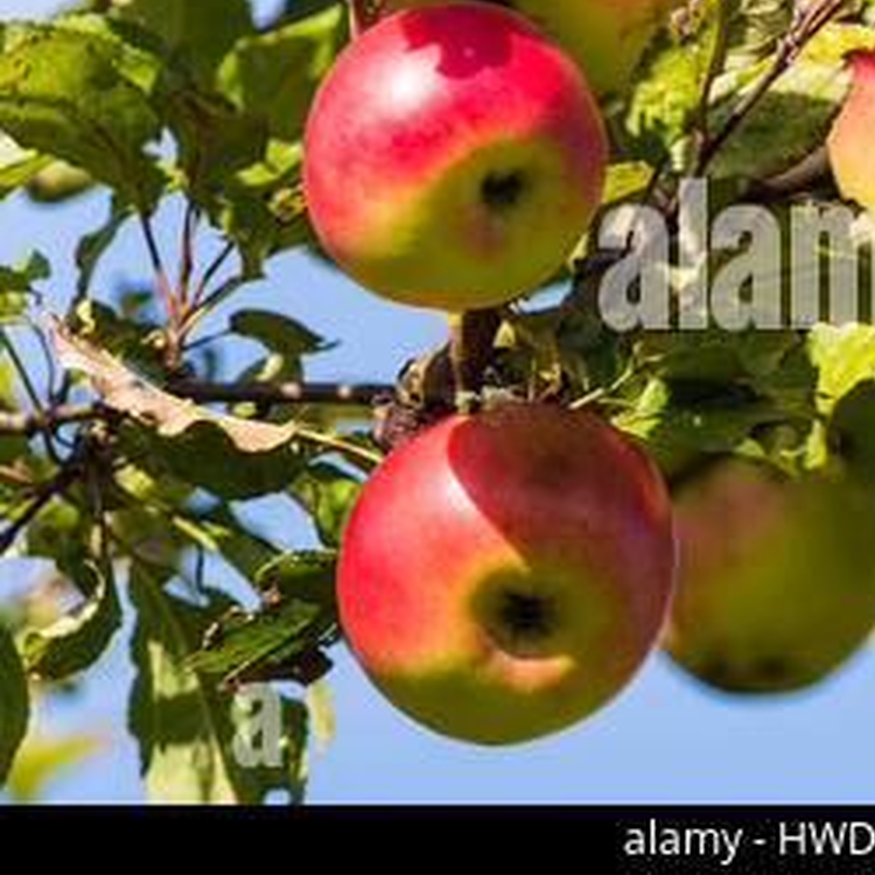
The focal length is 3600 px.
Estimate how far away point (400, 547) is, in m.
0.711
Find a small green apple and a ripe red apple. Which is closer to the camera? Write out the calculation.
Small green apple: at (775, 575), depth ≈ 103.7 cm
Ripe red apple: at (505, 572), depth ≈ 71.1 cm
Compare the depths: 71.1 < 103.7
Closer: ripe red apple
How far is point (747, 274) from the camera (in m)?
0.735
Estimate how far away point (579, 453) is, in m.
0.716
